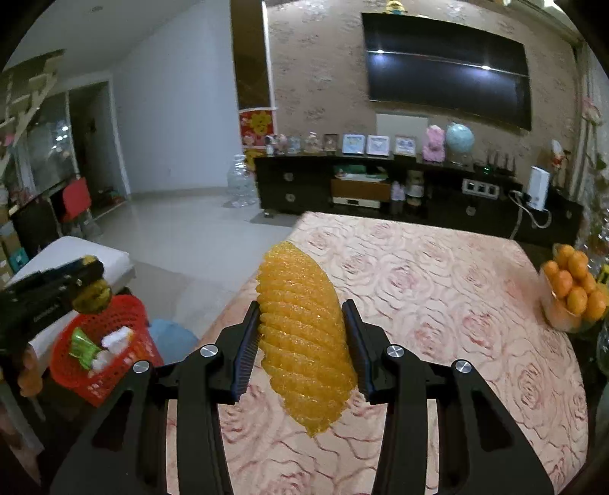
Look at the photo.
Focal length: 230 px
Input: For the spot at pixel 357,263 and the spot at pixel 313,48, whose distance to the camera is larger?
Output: Probably the spot at pixel 313,48.
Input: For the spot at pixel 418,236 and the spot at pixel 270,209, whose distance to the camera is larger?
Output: Probably the spot at pixel 270,209.
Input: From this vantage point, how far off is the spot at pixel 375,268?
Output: Looks like 17.3 inches.
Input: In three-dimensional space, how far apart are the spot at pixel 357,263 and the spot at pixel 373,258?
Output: About 1.5 inches, straight-line.
